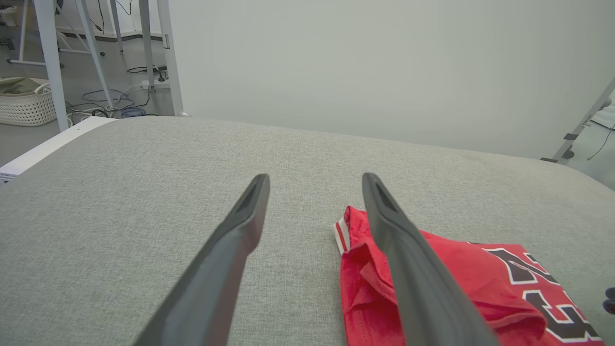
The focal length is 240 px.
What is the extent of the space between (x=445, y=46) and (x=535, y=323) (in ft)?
2.050

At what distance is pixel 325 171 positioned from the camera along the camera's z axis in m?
0.341

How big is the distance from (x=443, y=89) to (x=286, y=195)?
0.583 metres

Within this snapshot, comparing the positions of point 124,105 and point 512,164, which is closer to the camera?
point 512,164

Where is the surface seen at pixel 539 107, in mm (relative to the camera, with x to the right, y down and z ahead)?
(670, -168, 641)

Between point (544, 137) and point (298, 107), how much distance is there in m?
0.764

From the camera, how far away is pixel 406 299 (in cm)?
6.3

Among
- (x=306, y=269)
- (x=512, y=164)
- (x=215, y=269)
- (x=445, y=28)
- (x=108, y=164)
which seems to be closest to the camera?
(x=215, y=269)

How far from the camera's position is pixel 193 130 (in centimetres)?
40.9

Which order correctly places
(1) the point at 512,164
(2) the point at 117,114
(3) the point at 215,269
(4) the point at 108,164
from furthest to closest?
(2) the point at 117,114
(1) the point at 512,164
(4) the point at 108,164
(3) the point at 215,269

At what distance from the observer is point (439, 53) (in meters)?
0.584

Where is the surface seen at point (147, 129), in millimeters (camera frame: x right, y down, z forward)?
(-271, -64, 395)

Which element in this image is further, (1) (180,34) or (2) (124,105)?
(2) (124,105)

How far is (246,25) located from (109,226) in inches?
21.53

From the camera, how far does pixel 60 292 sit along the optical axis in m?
0.170

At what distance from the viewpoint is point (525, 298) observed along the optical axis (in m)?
0.193

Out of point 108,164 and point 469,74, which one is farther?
point 469,74

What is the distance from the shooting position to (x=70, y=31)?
207.7 cm

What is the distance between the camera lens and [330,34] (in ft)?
1.897

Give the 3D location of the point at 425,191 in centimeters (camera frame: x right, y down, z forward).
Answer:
(16.9, 3.6, 33.2)

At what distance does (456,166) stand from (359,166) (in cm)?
19.5

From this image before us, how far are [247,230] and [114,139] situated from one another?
401mm

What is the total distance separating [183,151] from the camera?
1.123ft
